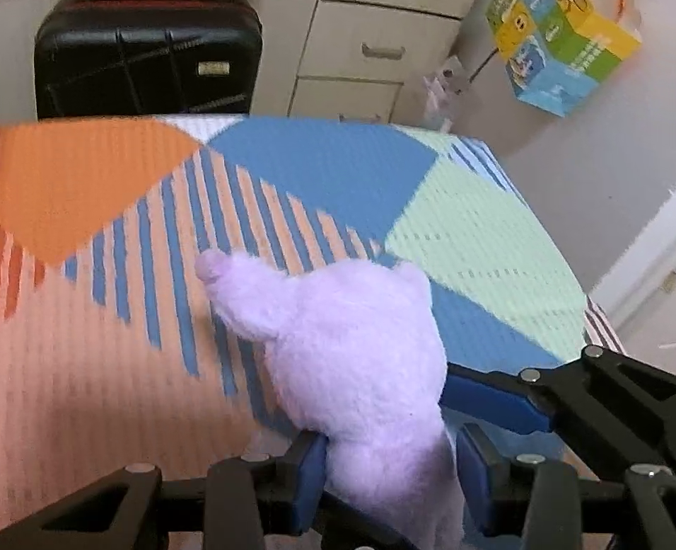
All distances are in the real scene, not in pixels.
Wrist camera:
Going straight from point (x=598, y=148) to point (x=124, y=425) covers thirty-two inches.
The camera sees point (x=546, y=227) at a depth of thirty-five inches.
Between point (x=124, y=425) and point (x=266, y=131), the nearer to the camera turns out to be point (x=124, y=425).
